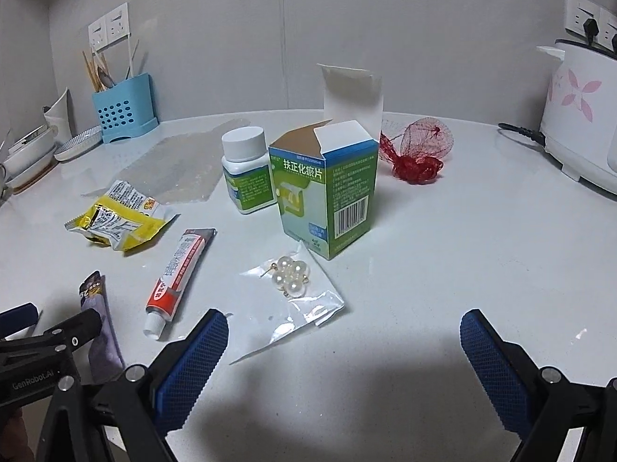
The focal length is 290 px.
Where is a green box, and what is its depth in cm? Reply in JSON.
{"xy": [322, 166], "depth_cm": 15.6}
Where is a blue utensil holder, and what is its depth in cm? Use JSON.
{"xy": [124, 107], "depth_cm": 42.9}
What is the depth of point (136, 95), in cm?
42.9
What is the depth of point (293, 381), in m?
0.131
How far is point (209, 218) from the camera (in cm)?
23.8
